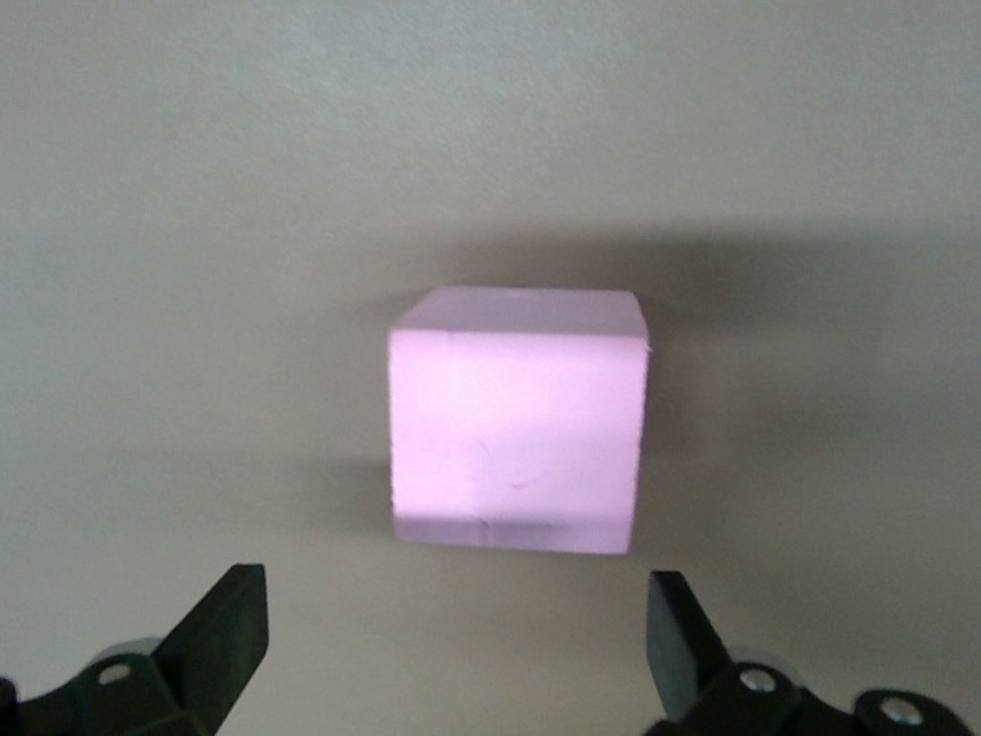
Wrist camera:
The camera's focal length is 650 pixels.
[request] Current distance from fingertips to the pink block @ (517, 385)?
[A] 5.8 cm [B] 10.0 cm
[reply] A
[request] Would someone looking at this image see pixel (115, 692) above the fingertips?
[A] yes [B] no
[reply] B
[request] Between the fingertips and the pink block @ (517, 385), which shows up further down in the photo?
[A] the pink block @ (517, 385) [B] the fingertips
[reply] B
